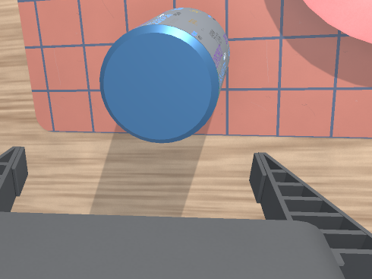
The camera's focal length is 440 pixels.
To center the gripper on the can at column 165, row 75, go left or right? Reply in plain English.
For the can at column 165, row 75, it's right.
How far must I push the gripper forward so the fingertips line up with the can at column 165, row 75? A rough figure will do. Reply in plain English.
Approximately 3 inches.
